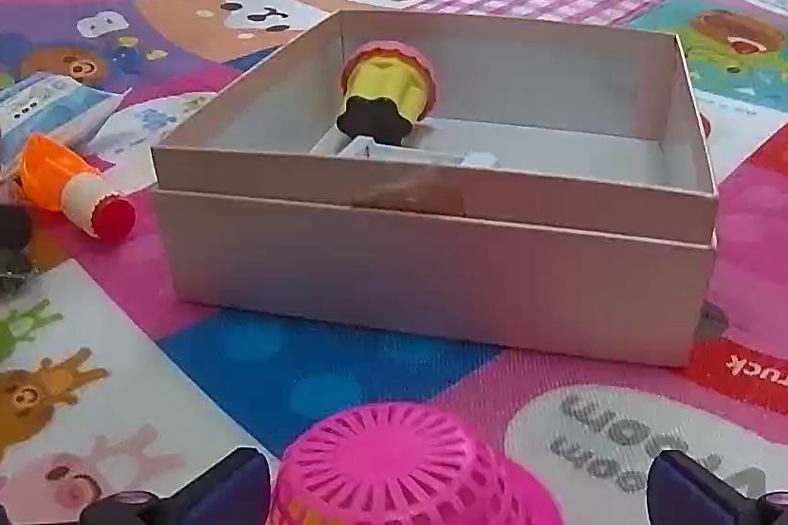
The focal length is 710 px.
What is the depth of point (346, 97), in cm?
36.2
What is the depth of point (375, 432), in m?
0.166
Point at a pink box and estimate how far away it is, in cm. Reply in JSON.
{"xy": [447, 269], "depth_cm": 23.4}
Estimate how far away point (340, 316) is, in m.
0.257
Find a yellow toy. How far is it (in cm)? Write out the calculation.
Pixel: (385, 94)
Edges: (341, 87), (434, 100)
Apparent span = sqrt((434 - 341)**2 + (100 - 87)**2) = 94 px
True span ~ 5.0 cm
Depth = focal length * true span / apparent span = 710 * 5.0 / 94 = 37.8 cm
